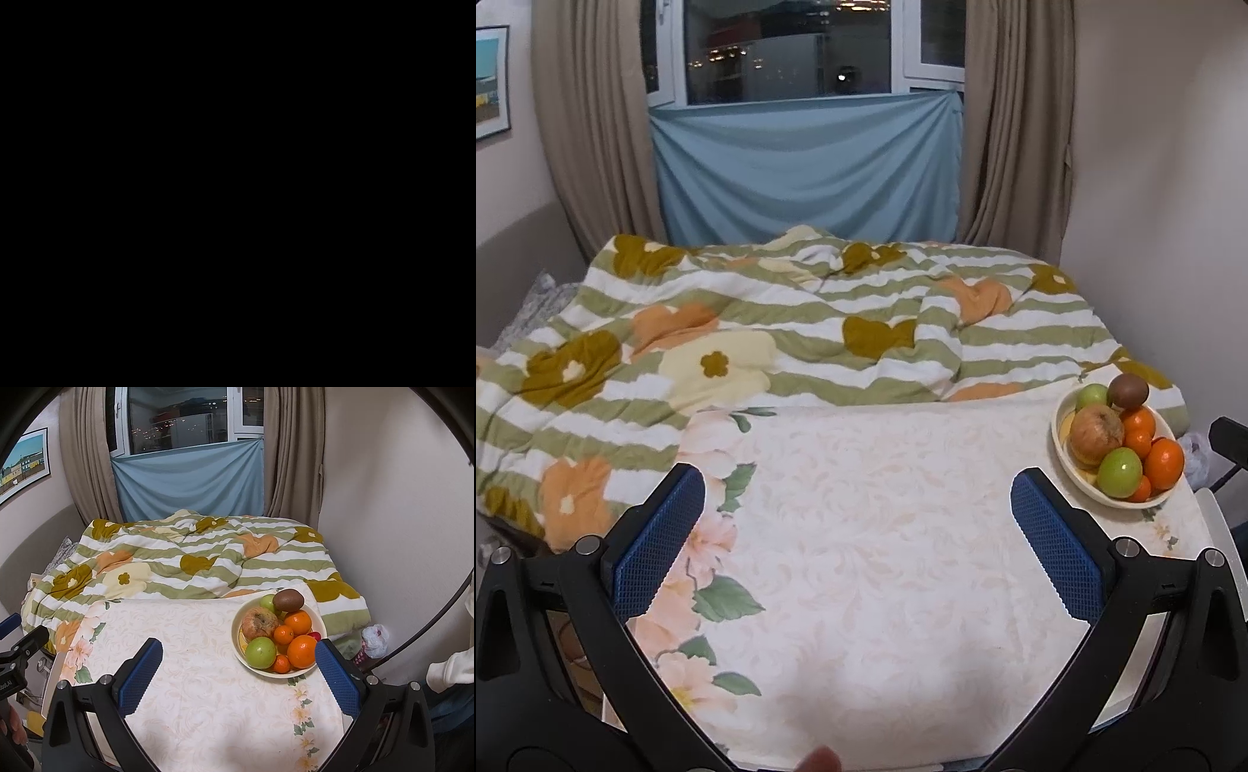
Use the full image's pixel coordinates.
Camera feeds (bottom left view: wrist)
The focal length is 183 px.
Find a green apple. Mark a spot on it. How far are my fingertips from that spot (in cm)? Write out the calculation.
Where the fingertips would meet: at (239, 639), depth ≈ 12.9 cm
Green apple: at (260, 653), depth ≈ 28.0 cm
Forward = object depth - fingertip depth = 28.0 - 12.9 = 15.1 cm
Right of the fingertips ≈ 3.6 cm
Down from the fingertips ≈ 6.6 cm
Straight-line distance = √(forward² + right² + down²) = √(15.1² + 3.6² + 6.6²) = 16.9 cm
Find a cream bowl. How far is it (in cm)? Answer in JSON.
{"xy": [321, 624], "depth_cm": 35.3}
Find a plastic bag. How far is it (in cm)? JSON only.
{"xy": [374, 637], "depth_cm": 61.5}
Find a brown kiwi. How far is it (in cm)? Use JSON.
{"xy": [287, 600], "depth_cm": 33.9}
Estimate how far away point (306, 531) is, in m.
1.09
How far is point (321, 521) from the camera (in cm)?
121.1
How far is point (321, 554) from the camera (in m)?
0.88
